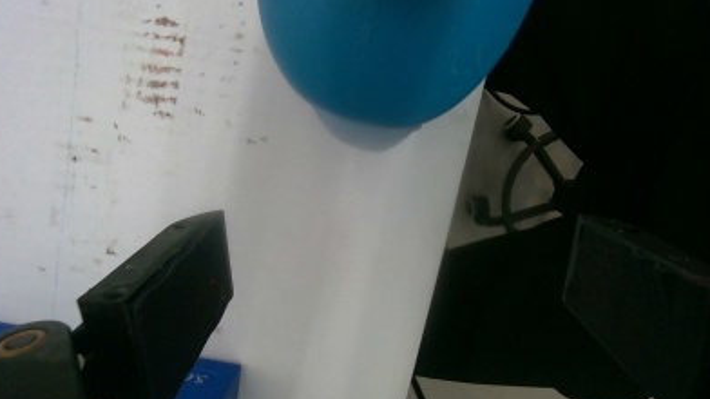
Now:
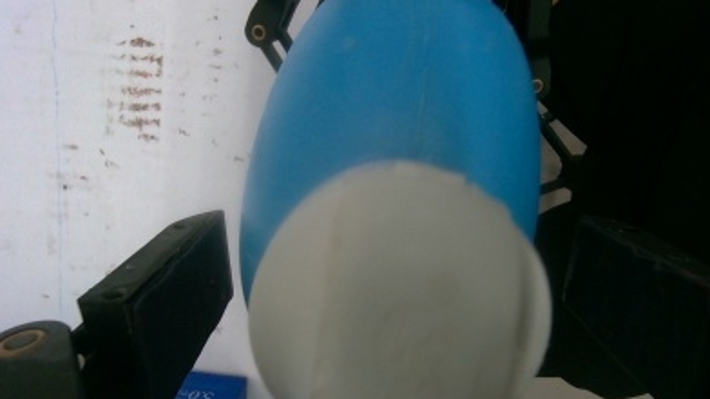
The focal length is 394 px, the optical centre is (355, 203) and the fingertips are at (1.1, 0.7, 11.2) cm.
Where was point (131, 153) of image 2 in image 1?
[144, 128]
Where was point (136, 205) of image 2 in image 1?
[145, 182]
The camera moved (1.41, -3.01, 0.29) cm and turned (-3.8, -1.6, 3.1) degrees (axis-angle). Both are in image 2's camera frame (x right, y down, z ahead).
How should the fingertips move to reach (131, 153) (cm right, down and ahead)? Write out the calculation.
Same point in image 1: (144, 128)
Lens distortion: small
With the camera's turn undone = (144, 128) rotated by (3.8, 1.6, -3.1) degrees = (151, 113)
Parallax in y = 113 - 153 = -40 px
Pixels from centre = 113 - 203 = -90 px
Depth = (focal length × move down - pixels from centre × move ahead) / parallax = (394 × (-3.01) - (-90) × 0.29) / (-40) = (-1185.94 - (-26.1)) / (-40) = -1159.84 / (-40) = 29.0 cm
Right of the camera ≈ -16.7 cm
Down from the camera ≈ -3.7 cm
Offset = (right, down, depth) - fingertips = (-16.7, -3.7, 29.0) - (1.1, 0.7, 11.2) = (-17.8, -4.4, 17.8) cm
Between the fingers? no
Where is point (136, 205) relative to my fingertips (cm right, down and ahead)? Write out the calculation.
Same point in image 1: (145, 182)
Lens distortion: small
With the camera's turn undone = (145, 182) rotated by (3.8, 1.6, -3.1) degrees = (156, 167)
Parallax in y = 167 - 205 = -38 px
Pixels from centre = 167 - 203 = -36 px
Depth = (focal length × move down - pixels from centre × move ahead) / parallax = (394 × (-3.01) - (-36) × 0.29) / (-38) = (-1185.94 - (-10.44)) / (-38) = -1175.5 / (-38) = 30.9 cm
Right of the camera = (x - centre x) × depth / focal length = (136 - 355) × 30.9 / 394 = -17.2 cm
Down from the camera = (y - centre y) × depth / focal length = (205 - 203) × 30.9 / 394 = 0.2 cm
Offset = (right, down, depth) - fingertips = (-17.2, 0.2, 30.9) - (1.1, 0.7, 11.2) = (-18.3, -0.5, 19.7) cm
Between the fingers? no
